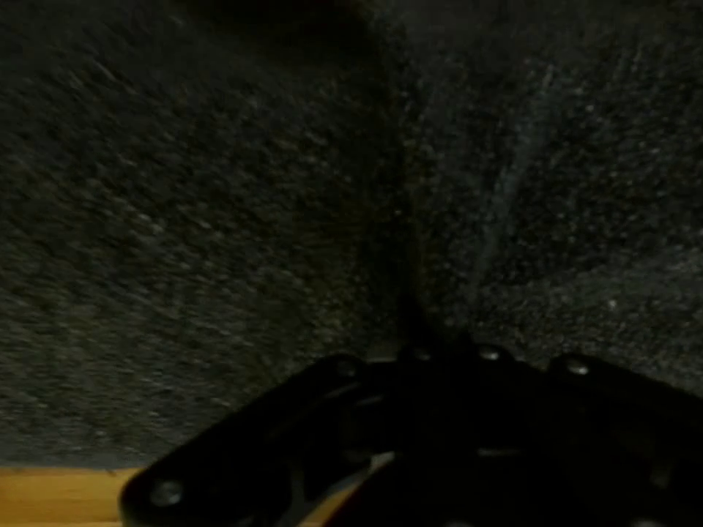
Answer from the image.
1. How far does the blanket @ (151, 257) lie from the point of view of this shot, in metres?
It's about 0.171 metres away.
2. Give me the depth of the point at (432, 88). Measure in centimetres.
The camera is 16.2 centimetres from the point at (432, 88).
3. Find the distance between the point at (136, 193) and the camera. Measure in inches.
6.6 inches.
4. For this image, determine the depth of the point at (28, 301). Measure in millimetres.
182 millimetres, roughly.
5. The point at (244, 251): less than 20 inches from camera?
yes
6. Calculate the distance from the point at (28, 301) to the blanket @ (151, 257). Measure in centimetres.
~5.1 centimetres
